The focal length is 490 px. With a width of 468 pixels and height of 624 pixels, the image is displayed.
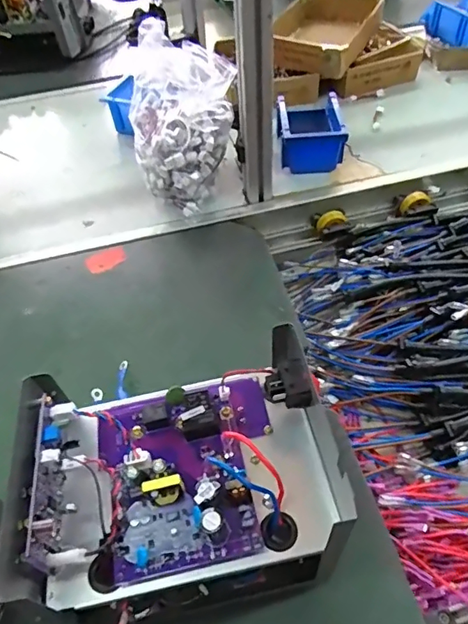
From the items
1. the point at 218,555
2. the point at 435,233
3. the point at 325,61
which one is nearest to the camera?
the point at 218,555

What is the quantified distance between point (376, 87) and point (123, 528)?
0.936 m

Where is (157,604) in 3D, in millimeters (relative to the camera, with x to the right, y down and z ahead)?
(-54, 206, 343)

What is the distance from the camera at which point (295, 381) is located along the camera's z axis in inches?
13.87

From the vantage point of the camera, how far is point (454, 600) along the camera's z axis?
18.26 inches

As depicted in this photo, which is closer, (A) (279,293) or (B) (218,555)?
(B) (218,555)

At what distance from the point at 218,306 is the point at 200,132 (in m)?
0.257

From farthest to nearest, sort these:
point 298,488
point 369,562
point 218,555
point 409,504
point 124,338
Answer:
point 124,338
point 409,504
point 369,562
point 298,488
point 218,555

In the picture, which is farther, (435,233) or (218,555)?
(435,233)

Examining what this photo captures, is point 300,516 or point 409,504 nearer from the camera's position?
point 300,516

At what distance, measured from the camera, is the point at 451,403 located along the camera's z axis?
59.1 centimetres

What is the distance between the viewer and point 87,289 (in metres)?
0.689

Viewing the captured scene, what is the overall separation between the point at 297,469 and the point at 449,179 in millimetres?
646

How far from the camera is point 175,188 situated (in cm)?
74.8

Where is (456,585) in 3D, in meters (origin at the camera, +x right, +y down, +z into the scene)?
(0.216, 0.265, 0.472)

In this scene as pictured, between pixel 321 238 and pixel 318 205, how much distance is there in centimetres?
6.0

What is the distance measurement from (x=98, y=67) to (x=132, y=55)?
0.087 meters

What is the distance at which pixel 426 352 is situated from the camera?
62.8cm

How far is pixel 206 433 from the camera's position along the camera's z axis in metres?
0.371

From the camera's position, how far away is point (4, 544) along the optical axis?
295 millimetres

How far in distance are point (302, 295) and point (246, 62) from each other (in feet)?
1.059

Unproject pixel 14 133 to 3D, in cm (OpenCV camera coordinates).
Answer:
(-54.5, -44.4, 121.1)

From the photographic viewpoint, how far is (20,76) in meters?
1.138
